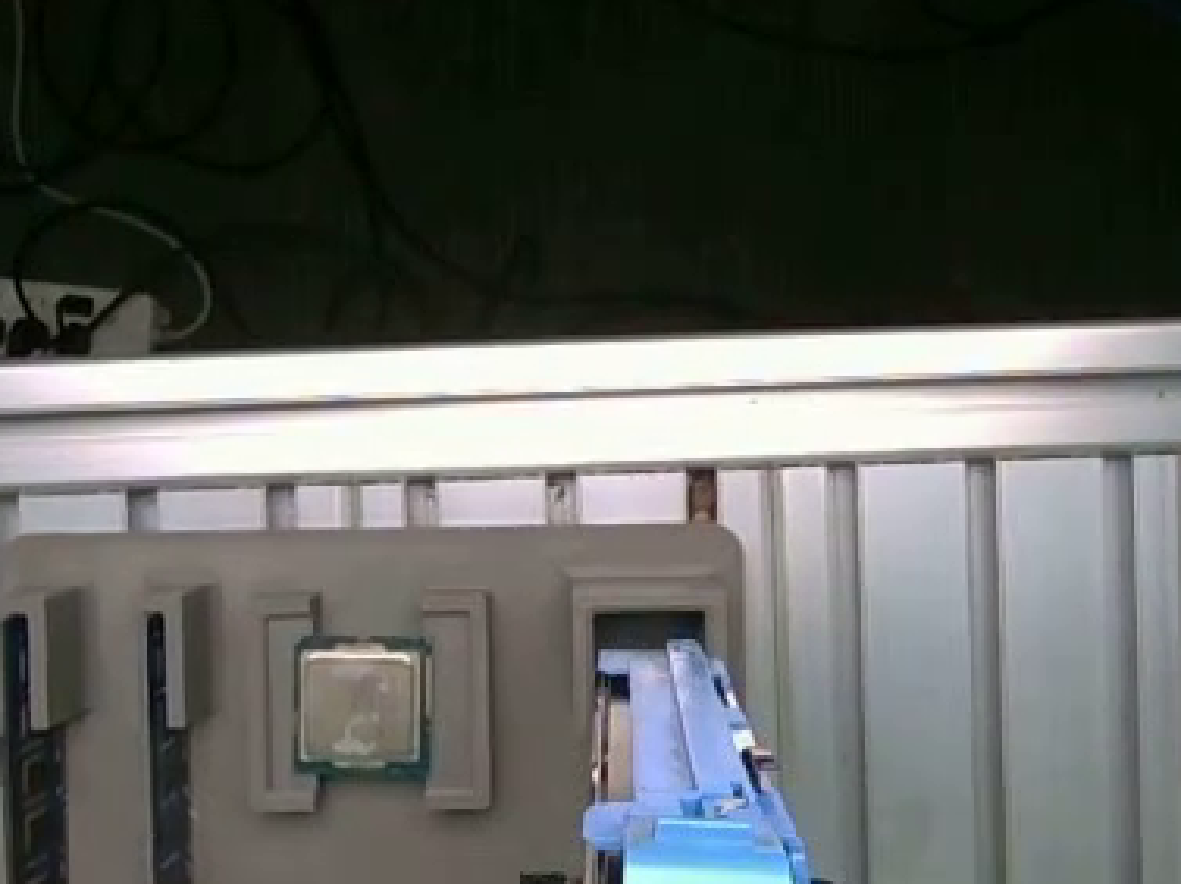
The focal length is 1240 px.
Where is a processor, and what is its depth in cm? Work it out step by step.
Position in the image: (364, 706)
Endpoints: (363, 641), (363, 775)
Size in pixels = 775 - 641 = 134 px
True size ≈ 3.7 cm
Distance = focal length · true size / size in pixels = 1240 · 3.7 / 134 = 34.2 cm
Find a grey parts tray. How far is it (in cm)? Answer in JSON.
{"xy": [214, 568], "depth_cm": 34.2}
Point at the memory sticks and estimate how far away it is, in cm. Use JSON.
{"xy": [36, 844], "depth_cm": 33.1}
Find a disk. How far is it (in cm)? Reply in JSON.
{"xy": [678, 750], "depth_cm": 17.6}
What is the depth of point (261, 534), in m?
0.344
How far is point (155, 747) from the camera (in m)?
0.323
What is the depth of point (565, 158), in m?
1.193
